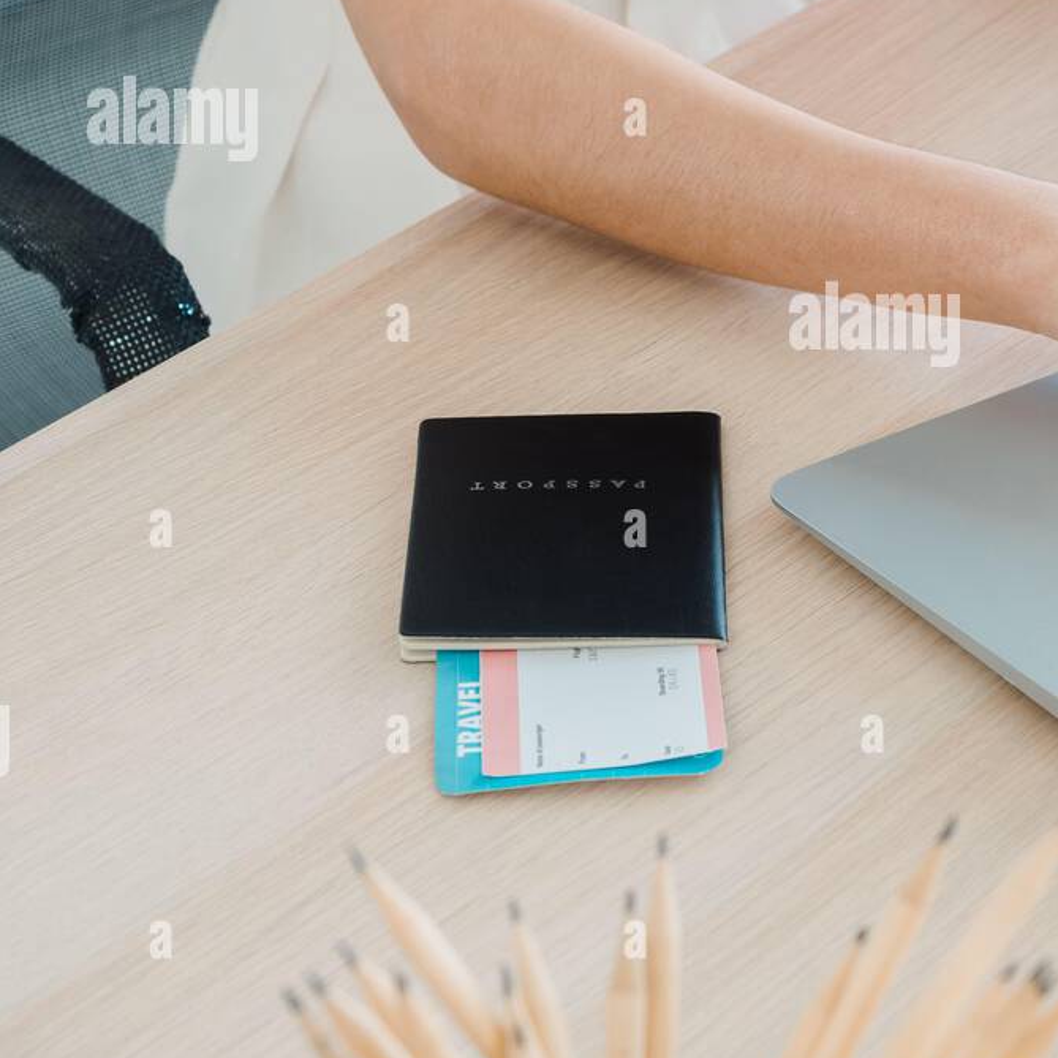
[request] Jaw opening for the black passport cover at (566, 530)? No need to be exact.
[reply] approx. 11 centimeters
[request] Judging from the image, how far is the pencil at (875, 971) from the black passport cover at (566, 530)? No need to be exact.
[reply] approx. 34 centimeters
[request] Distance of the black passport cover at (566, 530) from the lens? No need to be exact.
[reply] approx. 117 centimeters
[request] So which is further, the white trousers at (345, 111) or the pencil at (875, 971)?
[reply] the white trousers
